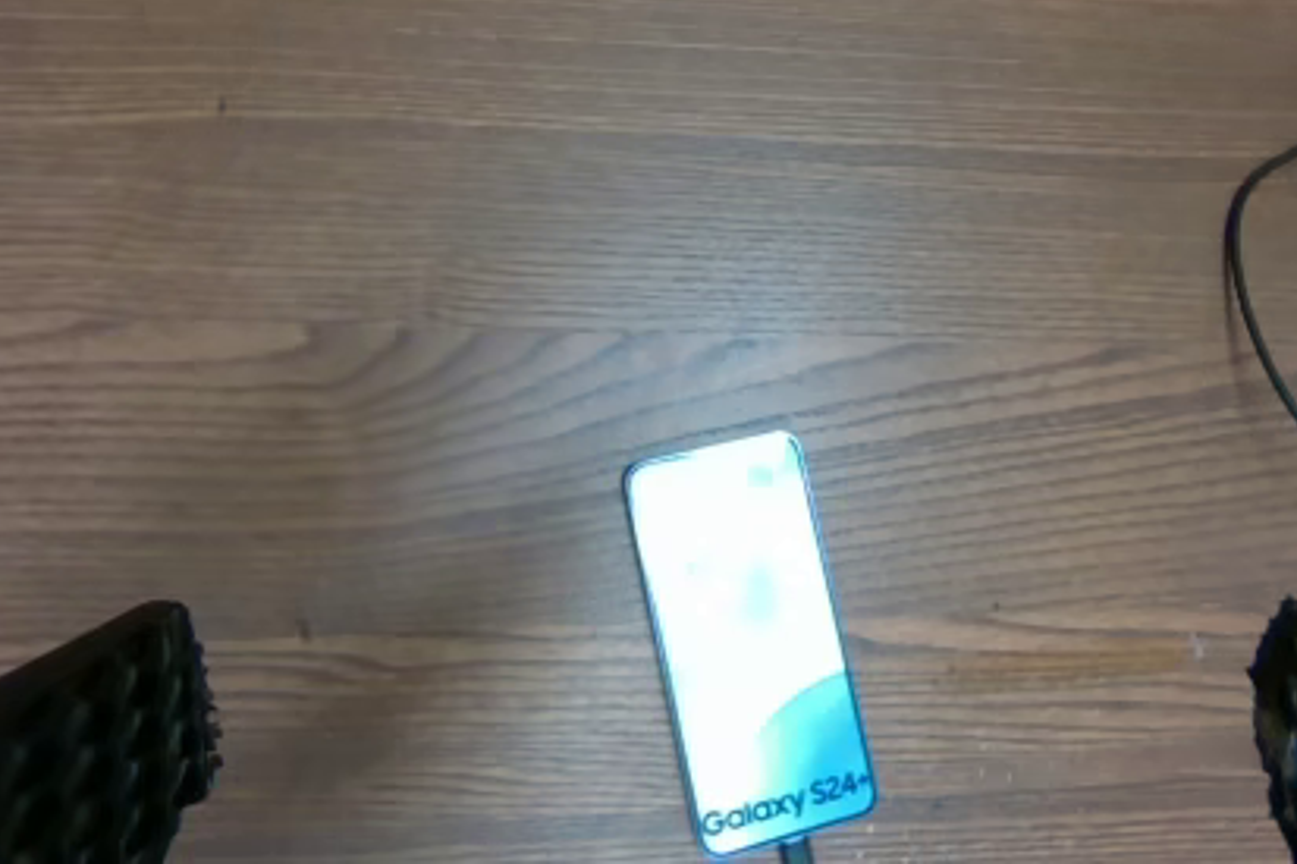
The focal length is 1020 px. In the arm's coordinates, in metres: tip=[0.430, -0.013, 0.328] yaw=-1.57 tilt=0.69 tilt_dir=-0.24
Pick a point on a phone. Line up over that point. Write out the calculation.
Phone: pixel (720, 504)
Going straight down, the gripper lands at: (531, 551)
Error right in the image: about 0.076 m
Error up in the image: about 0.020 m
Image right, in the arm's axes = (cos(yaw), sin(yaw)) = (cos(-1.57), sin(-1.57)) = (0.001, -1.000)
Image up, in the arm's axes = (-sin(yaw), cos(yaw)) = (1.000, 0.001)
Move = error right * image right + error up * image up = 0.076 * (0.001, -1.000) + 0.020 * (1.000, 0.001) = (0.020, -0.076) m
Goal = tip + move = (0.430, -0.013) + (0.020, -0.076) = (0.450, -0.089) m
Length of the move = sqrt(0.020^2 + (-0.076)^2) = 0.079 m
Lined up before the move (within 0.02 m)? 0.079 >= 0.02, so no
